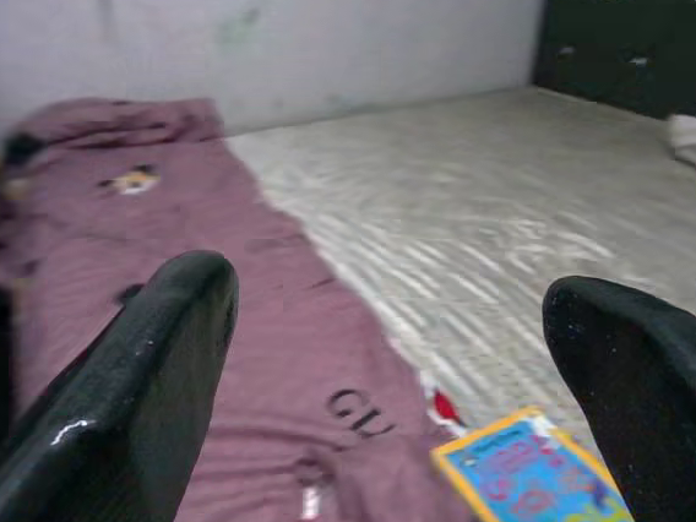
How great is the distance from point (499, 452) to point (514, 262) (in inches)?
15.91

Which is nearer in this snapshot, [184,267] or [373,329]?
[184,267]

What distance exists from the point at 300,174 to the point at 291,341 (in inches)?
23.51

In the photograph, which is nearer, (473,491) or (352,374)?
(473,491)

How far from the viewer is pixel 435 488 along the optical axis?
0.44 meters

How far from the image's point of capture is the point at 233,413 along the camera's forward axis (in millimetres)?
552

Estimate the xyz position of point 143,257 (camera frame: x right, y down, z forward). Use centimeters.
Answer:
(-33.7, -0.5, 83.0)

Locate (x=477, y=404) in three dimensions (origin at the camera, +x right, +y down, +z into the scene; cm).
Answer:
(15.3, 17.1, 58.4)

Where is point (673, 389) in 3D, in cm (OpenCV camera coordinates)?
(4.3, 1.7, 6.4)

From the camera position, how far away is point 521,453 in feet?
1.66

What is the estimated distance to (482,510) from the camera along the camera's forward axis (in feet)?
1.46

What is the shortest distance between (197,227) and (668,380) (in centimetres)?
90.5

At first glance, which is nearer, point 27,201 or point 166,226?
point 166,226

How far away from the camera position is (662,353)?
6.6 centimetres

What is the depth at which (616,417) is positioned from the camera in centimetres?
7.8

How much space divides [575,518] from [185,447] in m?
0.48

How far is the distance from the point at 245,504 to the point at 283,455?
59mm

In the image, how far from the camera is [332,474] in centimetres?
46.7

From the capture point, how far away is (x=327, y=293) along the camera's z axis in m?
0.75

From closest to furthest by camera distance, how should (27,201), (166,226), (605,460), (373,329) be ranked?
(605,460)
(373,329)
(166,226)
(27,201)

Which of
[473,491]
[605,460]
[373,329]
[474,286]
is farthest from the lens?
[474,286]

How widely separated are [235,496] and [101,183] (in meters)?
0.81

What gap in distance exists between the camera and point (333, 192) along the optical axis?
1082 mm
